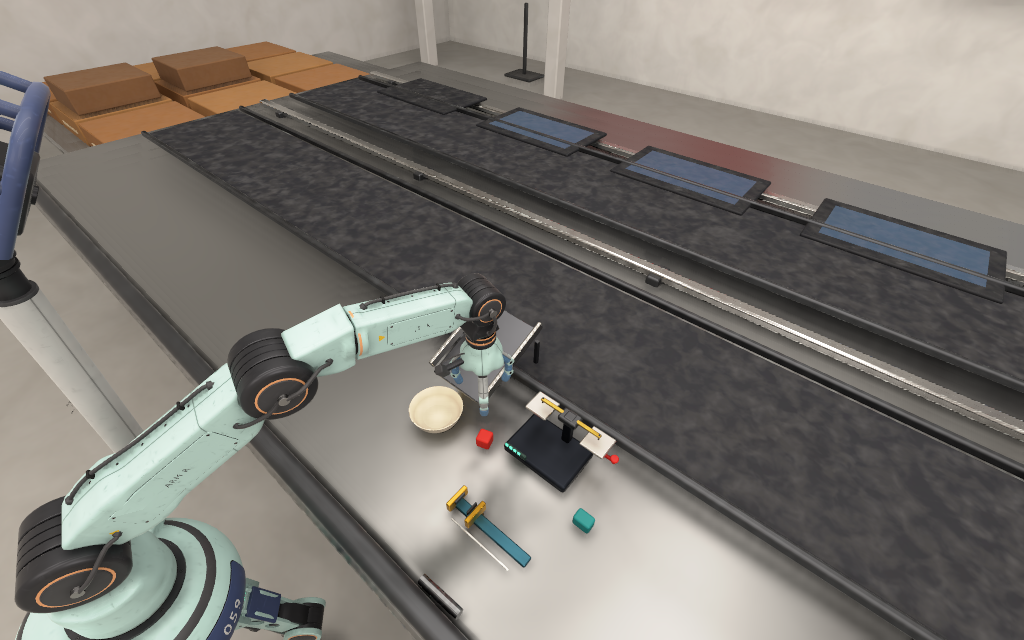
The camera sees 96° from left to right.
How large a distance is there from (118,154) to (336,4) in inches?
201.32

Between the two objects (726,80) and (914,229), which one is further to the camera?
(726,80)

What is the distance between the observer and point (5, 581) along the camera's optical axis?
166.5 centimetres

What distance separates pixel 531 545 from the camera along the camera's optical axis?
0.961m

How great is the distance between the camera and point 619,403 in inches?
46.20

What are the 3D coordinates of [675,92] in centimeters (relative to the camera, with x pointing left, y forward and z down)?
(-209.7, 590.5, -291.7)

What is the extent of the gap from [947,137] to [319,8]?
7.314 m

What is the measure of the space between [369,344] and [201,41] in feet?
21.176

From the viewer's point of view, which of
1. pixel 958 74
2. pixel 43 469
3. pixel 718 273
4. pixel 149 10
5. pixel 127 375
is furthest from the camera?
pixel 149 10

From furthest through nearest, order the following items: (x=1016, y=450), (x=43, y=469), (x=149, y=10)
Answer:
1. (x=149, y=10)
2. (x=43, y=469)
3. (x=1016, y=450)

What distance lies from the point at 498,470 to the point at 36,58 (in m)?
6.178

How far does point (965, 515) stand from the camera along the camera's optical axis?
971 mm

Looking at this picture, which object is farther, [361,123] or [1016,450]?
[361,123]

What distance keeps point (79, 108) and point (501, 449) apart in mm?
3924

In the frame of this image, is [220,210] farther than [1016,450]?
Yes

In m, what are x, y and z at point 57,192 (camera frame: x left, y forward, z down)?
(2.015, 2.041, -0.565)

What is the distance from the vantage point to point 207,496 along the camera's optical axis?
1.907 meters

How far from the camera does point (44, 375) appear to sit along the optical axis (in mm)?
2367

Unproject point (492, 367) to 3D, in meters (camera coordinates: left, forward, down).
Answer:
(0.038, 0.894, 0.092)

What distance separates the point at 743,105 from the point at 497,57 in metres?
3.669

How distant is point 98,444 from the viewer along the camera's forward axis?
6.819ft

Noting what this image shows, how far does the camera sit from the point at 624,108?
214.09 inches

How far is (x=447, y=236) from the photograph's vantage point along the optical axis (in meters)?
1.732
